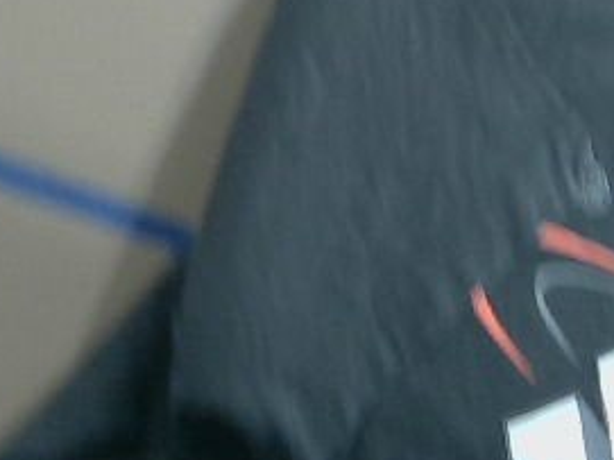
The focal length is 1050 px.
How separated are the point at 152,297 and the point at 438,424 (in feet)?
0.382

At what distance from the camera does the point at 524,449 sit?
1.323ft

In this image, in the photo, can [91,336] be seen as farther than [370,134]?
No

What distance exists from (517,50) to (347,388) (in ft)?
0.507

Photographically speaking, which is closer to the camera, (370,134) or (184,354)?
(184,354)

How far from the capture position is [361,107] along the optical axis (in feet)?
1.259

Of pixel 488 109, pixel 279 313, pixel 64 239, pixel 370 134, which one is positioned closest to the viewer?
pixel 64 239

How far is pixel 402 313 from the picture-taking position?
0.387 m

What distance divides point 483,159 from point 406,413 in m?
0.102

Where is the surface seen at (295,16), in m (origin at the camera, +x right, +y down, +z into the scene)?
(-0.004, -0.076, 0.373)

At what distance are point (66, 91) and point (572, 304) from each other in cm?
21.5

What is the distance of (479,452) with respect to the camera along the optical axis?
0.394m

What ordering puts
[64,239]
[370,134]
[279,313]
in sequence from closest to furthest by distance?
[64,239], [279,313], [370,134]

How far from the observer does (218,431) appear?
0.348 meters

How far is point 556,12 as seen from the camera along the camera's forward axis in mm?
435

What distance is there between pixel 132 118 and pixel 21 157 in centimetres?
3.9

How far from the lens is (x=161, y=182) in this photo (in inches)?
13.85

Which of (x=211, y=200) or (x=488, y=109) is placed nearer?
(x=211, y=200)

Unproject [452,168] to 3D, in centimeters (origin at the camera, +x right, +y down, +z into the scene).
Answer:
(5.5, -2.3, 40.2)

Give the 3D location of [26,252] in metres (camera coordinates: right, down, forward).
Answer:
(-0.087, 0.007, 0.328)

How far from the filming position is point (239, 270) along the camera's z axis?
350 millimetres

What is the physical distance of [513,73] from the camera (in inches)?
16.56

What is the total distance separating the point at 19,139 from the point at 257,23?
3.82 inches
